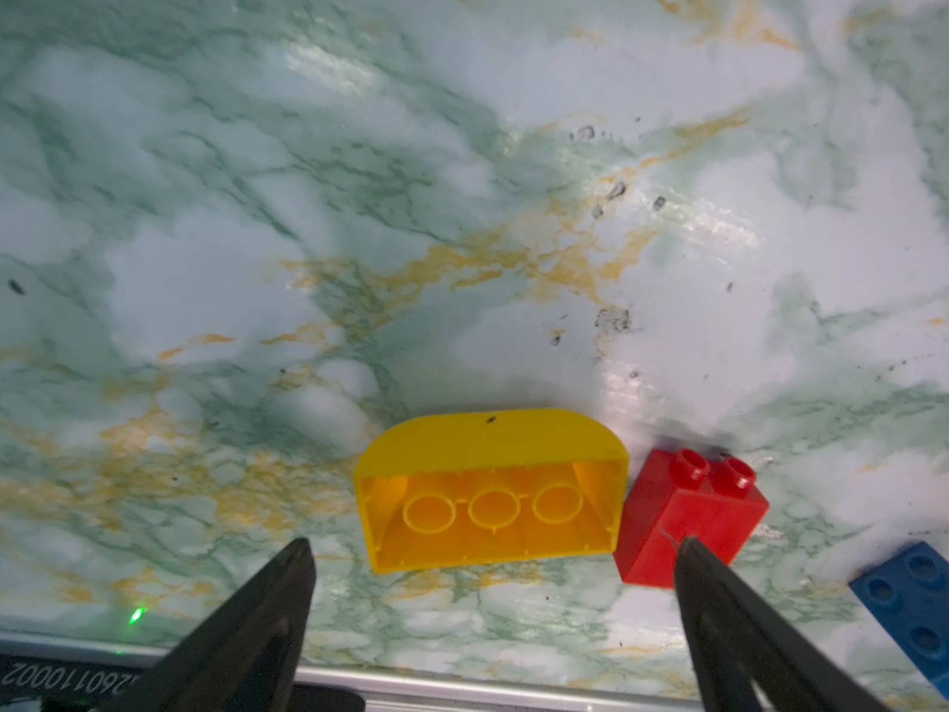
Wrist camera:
Which direction, left or right in the image, do you nudge the small red two-stud plastic brick at (698, 498) to move it nearer the blue lego at (948, 626)?

right

When the small red two-stud plastic brick at (698, 498) is dragged toward the photo's centre, which side of it leads, right or left?

left

In a left-to-right scan of the image, is the blue lego at (948, 626) met after or before the midpoint?

after

